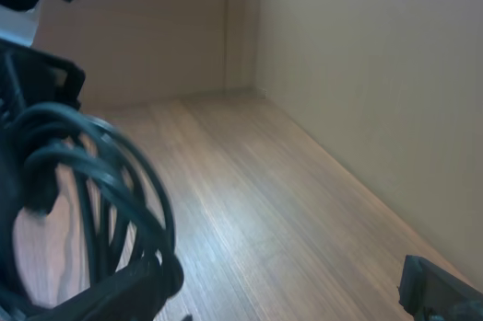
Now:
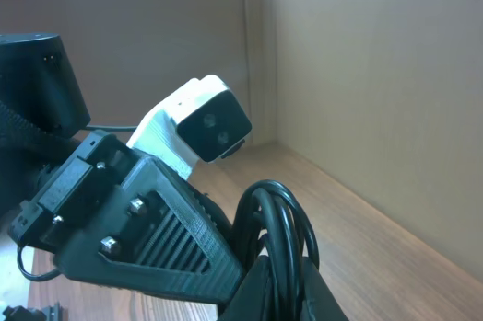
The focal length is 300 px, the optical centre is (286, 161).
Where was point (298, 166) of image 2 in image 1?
[270, 116]
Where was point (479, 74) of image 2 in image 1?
[477, 31]
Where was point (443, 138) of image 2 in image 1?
[425, 100]
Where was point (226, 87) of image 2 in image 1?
moved
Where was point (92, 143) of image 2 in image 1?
moved
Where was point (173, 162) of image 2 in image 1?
moved
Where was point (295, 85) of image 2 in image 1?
[277, 25]
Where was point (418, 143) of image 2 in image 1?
[397, 102]
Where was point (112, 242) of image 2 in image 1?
out of view
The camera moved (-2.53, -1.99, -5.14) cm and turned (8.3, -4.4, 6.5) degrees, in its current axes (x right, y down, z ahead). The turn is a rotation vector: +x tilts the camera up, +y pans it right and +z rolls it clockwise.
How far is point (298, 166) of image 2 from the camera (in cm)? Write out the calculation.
In image 1: (270, 116)
Lens distortion: small
Corrected for the turn = (270, 116) rotated by (-8.3, 4.4, -6.5) degrees = (291, 161)
Parallax in x = 291 - 298 = -7 px, too small to triangulate
Depth ≈ 101.5 cm
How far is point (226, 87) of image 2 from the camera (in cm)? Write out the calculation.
In image 1: it moved, so can't triangulate
Depth ≈ 18.9 cm
